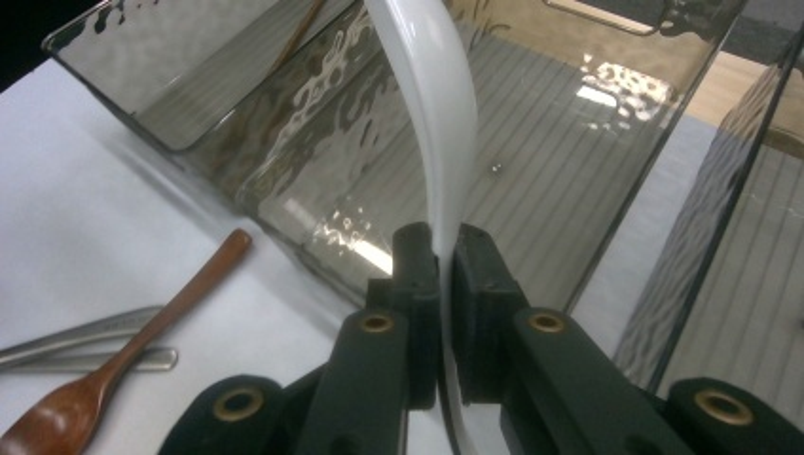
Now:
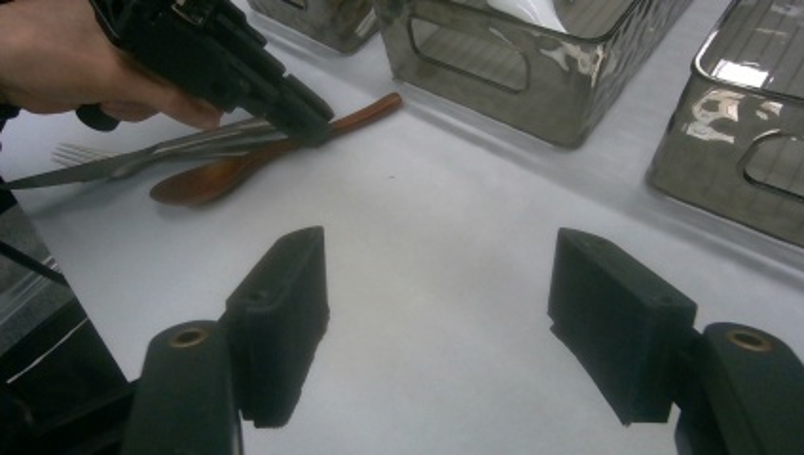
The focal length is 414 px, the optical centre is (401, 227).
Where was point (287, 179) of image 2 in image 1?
[158, 414]
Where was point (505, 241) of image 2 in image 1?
out of view
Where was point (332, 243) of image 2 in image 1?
out of view
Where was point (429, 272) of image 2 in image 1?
out of view
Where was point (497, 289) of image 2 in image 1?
out of view
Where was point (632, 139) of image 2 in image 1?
hidden
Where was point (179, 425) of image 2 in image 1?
on the gripper
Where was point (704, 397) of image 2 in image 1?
on the gripper
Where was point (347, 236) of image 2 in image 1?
out of view
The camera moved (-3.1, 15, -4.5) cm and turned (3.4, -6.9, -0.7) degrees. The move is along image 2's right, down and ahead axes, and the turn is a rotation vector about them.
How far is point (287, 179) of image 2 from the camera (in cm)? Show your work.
In image 1: (158, 414)
Lens distortion: small
With the camera's turn undone = (158, 414) rotated by (-3.4, 6.9, 0.7) degrees = (213, 429)
Disparity in y = 429 - 179 = 250 px
Pixels from centre = 429 - 227 = 202 px
Depth = (focal length * move down - pixels from centre * move ahead) / disparity = (414 * 15 - 202 * (-4.5)) / 250 = (6210 - (-909)) / 250 = 7119 / 250 = 28.5 cm
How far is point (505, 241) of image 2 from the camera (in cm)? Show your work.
In image 1: out of view, so can't triangulate
Estimated depth ~ 22.7 cm
